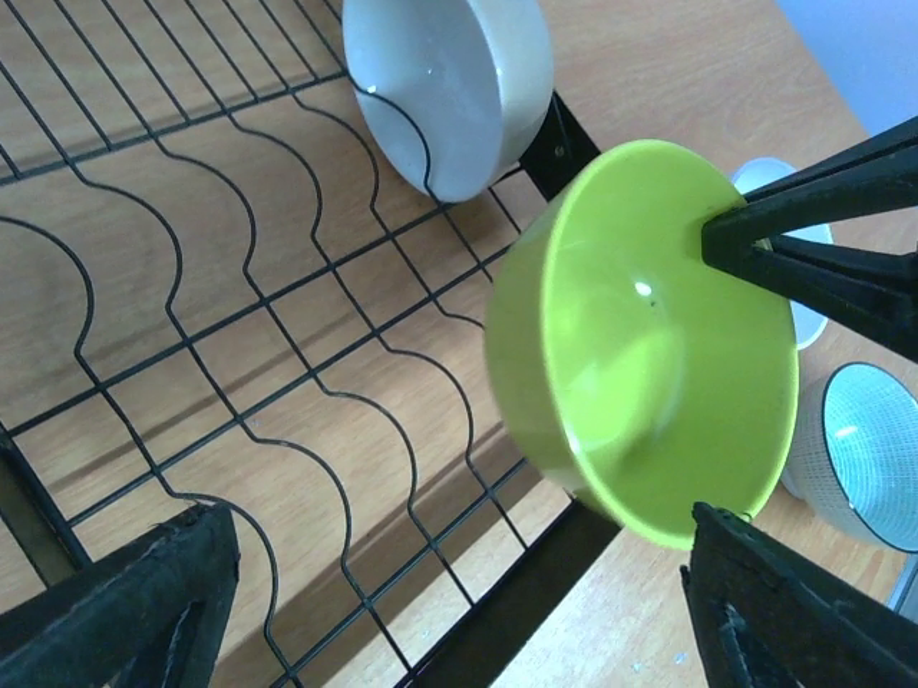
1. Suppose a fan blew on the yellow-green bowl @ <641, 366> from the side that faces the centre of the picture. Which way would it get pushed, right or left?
right
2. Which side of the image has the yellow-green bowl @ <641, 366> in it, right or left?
right
